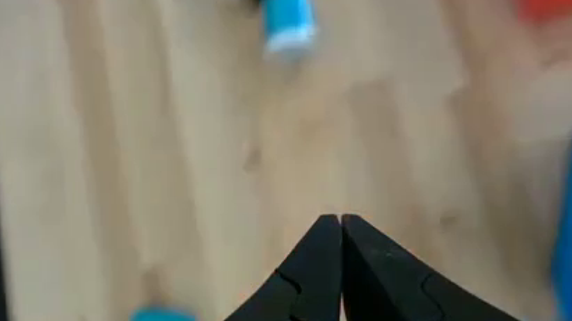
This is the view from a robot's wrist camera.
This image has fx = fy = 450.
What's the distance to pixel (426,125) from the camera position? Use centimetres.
Somewhere near 26.5 cm.
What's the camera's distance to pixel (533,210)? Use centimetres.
24.6 cm.
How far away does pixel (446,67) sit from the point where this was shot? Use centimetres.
Somewhere near 26.7 cm.
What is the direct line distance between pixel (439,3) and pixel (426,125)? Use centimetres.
It comes to 7.7 cm.
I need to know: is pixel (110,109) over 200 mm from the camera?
Yes.
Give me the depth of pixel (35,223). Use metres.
Around 0.310 m.
